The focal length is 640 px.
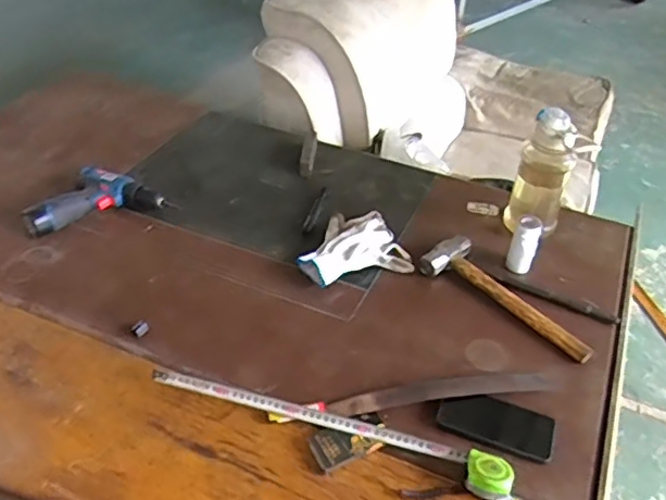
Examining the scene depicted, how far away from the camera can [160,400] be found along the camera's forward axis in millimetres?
897

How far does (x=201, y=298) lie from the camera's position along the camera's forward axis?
40.98 inches

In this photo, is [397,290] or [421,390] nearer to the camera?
[421,390]

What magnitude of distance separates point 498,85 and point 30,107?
4.951 feet

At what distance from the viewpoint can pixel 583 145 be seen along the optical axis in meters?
1.044

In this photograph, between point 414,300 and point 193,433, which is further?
point 414,300

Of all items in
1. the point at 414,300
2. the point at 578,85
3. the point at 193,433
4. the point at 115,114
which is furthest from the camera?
the point at 578,85

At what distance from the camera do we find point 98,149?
4.523ft

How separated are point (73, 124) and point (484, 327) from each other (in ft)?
3.288

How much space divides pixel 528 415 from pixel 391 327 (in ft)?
0.828

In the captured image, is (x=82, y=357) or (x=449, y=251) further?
(x=449, y=251)

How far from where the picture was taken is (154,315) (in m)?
1.013

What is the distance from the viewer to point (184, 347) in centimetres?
97.2

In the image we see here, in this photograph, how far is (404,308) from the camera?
1065mm

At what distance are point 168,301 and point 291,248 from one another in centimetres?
26.4

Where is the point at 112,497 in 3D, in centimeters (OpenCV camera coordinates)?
(-26.6, 30.0, 79.7)

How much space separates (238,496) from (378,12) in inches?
53.43

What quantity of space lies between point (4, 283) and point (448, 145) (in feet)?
4.994

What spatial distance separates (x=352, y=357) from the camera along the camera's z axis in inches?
37.64

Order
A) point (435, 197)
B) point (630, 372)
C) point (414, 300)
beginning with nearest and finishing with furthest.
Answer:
point (414, 300)
point (435, 197)
point (630, 372)

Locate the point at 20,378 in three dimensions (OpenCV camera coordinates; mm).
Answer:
(-433, 179, 920)

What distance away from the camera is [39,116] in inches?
57.69

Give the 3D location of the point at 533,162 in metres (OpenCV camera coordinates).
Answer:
(0.353, -0.153, 1.104)
